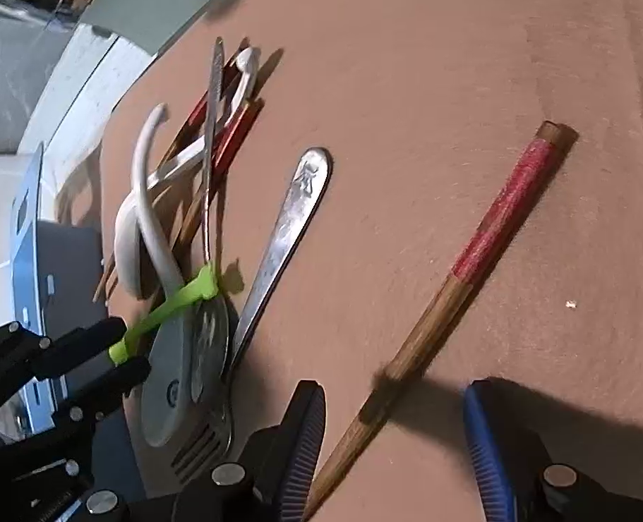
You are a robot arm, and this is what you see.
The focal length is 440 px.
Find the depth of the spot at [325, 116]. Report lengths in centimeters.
15.0
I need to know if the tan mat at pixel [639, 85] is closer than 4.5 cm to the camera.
No
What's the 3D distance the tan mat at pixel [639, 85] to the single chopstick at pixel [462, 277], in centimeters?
7.2
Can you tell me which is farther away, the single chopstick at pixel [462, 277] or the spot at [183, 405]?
spot at [183, 405]
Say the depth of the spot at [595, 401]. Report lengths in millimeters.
91
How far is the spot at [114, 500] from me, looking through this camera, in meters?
0.070
